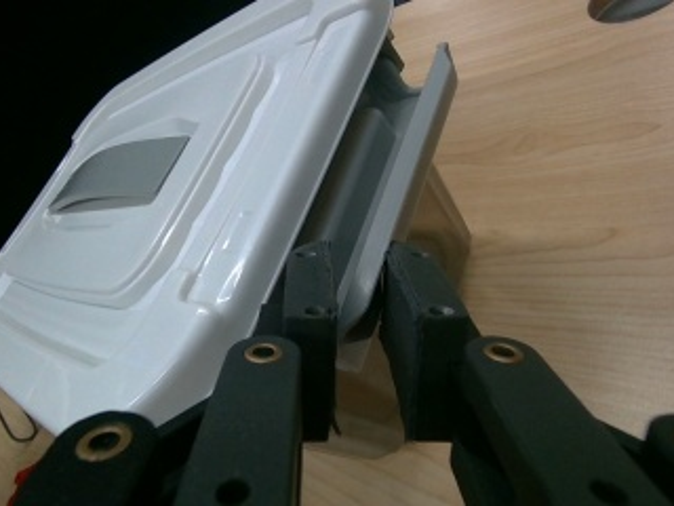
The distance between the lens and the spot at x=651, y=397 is 164 millimeters.
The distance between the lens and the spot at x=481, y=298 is 220 millimeters.
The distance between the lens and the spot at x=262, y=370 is 67 millimeters.
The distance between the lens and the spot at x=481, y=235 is 239 millimeters.
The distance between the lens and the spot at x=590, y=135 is 234 millimeters.
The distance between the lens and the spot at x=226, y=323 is 93 millimeters.
